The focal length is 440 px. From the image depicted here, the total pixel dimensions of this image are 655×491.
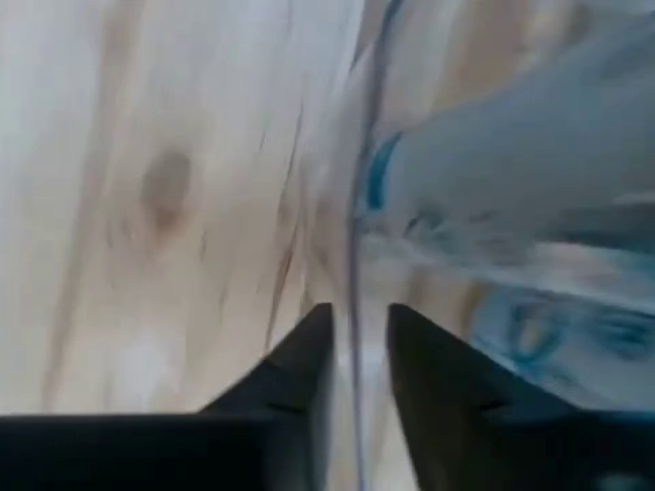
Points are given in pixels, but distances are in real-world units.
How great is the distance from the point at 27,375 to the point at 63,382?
1.2cm

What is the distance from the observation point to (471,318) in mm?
215

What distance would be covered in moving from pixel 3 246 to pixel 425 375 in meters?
0.157

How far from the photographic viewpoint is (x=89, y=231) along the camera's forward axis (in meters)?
0.164

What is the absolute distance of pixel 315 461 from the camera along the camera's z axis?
67 millimetres

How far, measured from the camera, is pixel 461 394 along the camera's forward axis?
6.3 cm

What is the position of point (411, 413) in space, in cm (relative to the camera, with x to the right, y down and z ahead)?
(1.6, 3.3, 8.6)

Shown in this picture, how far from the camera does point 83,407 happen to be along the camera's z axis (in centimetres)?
16.8

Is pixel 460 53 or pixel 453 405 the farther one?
pixel 460 53

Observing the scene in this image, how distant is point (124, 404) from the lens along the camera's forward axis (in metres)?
0.172

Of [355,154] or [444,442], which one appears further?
[355,154]

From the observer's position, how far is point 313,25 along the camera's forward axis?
0.604ft

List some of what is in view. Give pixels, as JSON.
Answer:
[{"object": "clear bin", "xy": [366, 191]}]

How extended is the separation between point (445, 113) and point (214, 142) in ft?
0.342

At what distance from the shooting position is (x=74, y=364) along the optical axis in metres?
0.166

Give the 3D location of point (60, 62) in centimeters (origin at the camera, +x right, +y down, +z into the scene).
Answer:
(-9.7, -6.7, 15.8)

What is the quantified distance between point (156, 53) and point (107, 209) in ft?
0.204

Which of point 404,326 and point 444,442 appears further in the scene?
point 404,326
